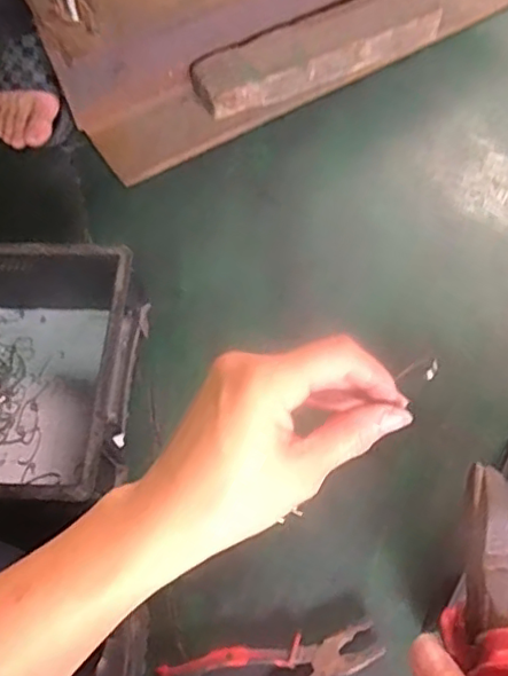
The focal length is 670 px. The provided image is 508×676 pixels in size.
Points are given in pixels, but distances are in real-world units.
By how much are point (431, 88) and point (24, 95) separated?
540mm

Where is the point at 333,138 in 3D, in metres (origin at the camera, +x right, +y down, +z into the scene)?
(0.106, -0.266, 0.887)

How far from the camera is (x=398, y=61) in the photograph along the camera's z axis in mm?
944

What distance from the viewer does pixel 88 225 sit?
0.847 metres

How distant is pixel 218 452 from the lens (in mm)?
274

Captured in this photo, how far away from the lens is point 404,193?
0.841 m

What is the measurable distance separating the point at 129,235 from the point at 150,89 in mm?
202

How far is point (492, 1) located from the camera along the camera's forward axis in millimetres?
1007

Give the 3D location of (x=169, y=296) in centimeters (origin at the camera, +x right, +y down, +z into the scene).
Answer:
(-9.7, -4.8, 78.0)

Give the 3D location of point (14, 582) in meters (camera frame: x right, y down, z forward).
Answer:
(-0.098, 0.101, 0.283)

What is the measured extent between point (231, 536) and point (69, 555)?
6.6cm

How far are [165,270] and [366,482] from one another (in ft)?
1.106

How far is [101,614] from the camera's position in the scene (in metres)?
0.276

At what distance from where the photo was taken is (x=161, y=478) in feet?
0.924

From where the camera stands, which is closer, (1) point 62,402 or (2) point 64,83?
(1) point 62,402

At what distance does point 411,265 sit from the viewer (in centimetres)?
79.7

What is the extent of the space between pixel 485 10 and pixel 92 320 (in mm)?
769

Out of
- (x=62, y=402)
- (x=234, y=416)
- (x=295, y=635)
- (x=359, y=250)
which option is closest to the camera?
(x=234, y=416)

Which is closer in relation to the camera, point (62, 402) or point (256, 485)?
point (256, 485)

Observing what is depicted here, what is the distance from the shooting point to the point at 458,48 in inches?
37.76

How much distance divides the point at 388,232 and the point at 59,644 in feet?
2.129

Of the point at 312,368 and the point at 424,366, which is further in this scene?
the point at 424,366

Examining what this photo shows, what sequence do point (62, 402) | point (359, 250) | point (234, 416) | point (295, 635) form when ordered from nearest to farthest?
point (234, 416) < point (295, 635) < point (62, 402) < point (359, 250)
